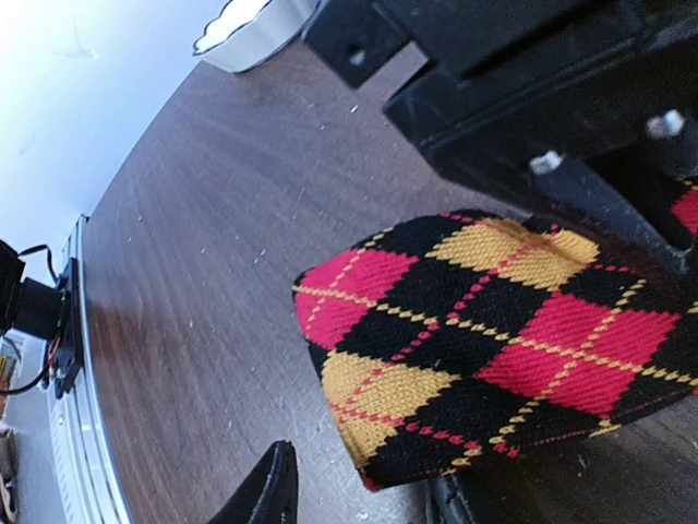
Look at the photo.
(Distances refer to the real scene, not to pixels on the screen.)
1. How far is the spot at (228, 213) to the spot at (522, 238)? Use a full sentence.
The spot at (228, 213) and the spot at (522, 238) sit about 178 millimeters from each other.
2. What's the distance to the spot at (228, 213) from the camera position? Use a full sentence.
Measured from the camera, the spot at (228, 213) is 222 millimeters away.
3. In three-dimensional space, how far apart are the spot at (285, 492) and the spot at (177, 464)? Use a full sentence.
The spot at (285, 492) and the spot at (177, 464) sit about 131 millimeters from each other.
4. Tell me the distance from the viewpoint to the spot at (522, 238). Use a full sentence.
Measured from the camera, the spot at (522, 238) is 101 millimeters away.
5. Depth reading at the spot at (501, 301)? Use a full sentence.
The spot at (501, 301) lies at roughly 95 millimeters from the camera.
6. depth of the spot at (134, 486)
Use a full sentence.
The depth of the spot at (134, 486) is 178 millimeters.
